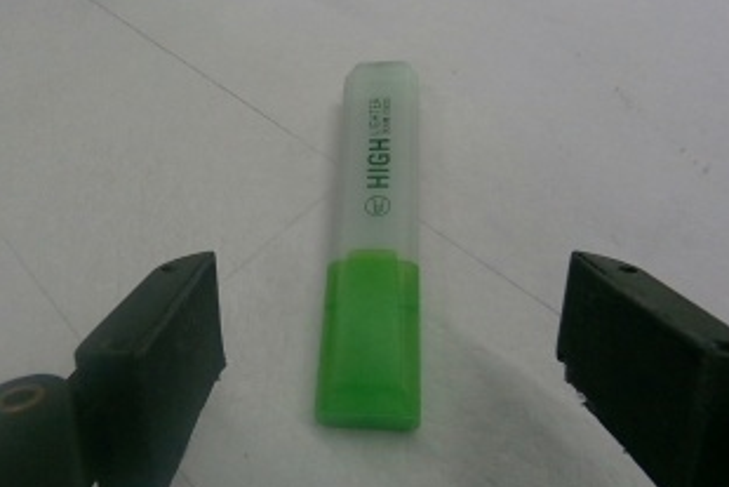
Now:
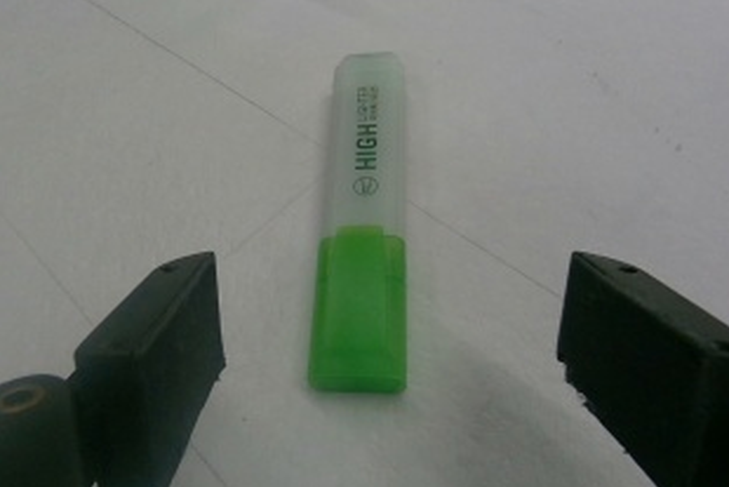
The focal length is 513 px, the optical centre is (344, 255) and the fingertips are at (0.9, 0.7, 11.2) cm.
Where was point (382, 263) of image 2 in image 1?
[395, 290]
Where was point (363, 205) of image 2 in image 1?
[375, 227]
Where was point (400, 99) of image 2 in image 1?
[414, 112]
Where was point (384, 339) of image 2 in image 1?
[396, 375]
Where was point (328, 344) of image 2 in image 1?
[336, 378]
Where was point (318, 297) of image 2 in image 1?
[327, 326]
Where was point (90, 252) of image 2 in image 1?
[85, 267]
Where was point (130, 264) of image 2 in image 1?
[126, 281]
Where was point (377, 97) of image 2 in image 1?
[390, 109]
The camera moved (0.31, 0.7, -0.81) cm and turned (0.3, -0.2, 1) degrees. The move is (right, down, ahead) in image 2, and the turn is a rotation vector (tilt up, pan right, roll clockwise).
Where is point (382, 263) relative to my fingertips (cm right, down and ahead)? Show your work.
In image 1: (395, 290)
Lens distortion: small
Corrected for the turn = (395, 290) rotated by (-0.3, 0.2, -1) degrees = (397, 292)
Parallax in y = 292 - 263 = 29 px
Pixels from centre = 292 - 255 = 37 px
Depth = (focal length · move down - pixels from centre · move ahead) / parallax = (513 · 0.7 - 37 · (-0.81)) / 29 = (359.1 - (-29.97)) / 29 = 389.07 / 29 = 13.4 cm
Right of the camera = (x - centre x) · depth / focal length = (382 - 344) · 13.4 / 513 = 1.0 cm
Down from the camera = (y - centre y) · depth / focal length = (263 - 255) · 13.4 / 513 = 0.2 cm
From the fingertips = (right, down, depth) - fingertips = (1.0, 0.2, 13.4) - (0.9, 0.7, 11.2) = (0.1, -0.5, 2.2) cm
Between the fingers? no
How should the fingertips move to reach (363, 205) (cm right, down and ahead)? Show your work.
In image 1: (375, 227)
Lens distortion: small
Corrected for the turn = (375, 227) rotated by (-0.3, 0.2, -1) degrees = (376, 229)
Parallax in y = 229 - 205 = 24 px
Pixels from centre = 229 - 255 = -26 px
Depth = (focal length · move down - pixels from centre · move ahead) / parallax = (513 · 0.7 - (-26) · (-0.81)) / 24 = (359.1 - 21.06) / 24 = 338.04 / 24 = 14.1 cm
Right of the camera = (x - centre x) · depth / focal length = (363 - 344) · 14.1 / 513 = 0.5 cm
Down from the camera = (y - centre y) · depth / focal length = (205 - 255) · 14.1 / 513 = -1.4 cm
From the fingertips = (right, down, depth) - fingertips = (0.5, -1.4, 14.1) - (0.9, 0.7, 11.2) = (-0.4, -2.1, 2.9) cm
Between the fingers? no
